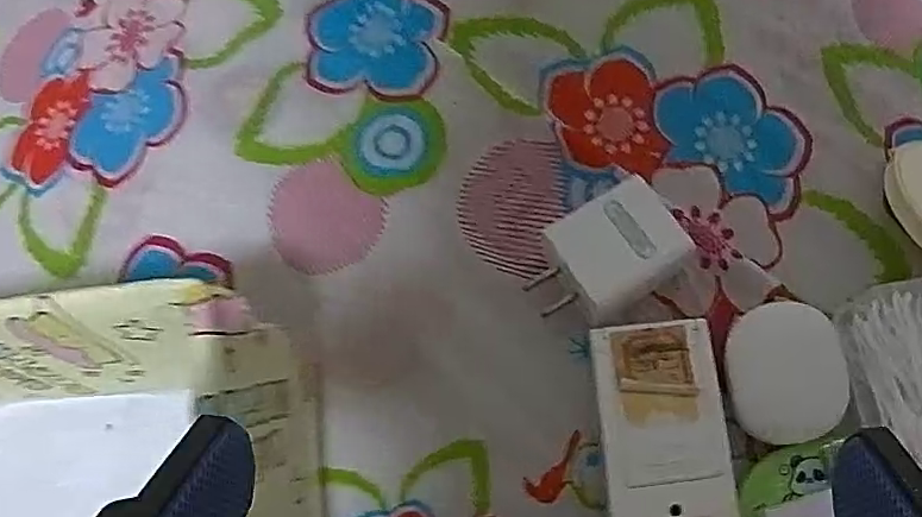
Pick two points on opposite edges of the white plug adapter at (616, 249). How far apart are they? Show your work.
Actual size: about 5.0 cm
Edge pixels: (563, 286), (672, 212)
Size in pixels = sqrt((672 - 563)^2 + (286 - 212)^2) = 132 px
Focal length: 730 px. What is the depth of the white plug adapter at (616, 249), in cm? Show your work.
Distance = focal length * actual size / size in pixels = 730 * 5.0 / 132 = 27.7 cm
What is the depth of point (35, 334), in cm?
19.7
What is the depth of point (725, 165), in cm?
31.3
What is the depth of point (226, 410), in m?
0.18
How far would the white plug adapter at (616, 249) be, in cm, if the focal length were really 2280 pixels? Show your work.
Distance = focal length * actual size / size in pixels = 2280 * 5.0 / 132 = 86.4 cm
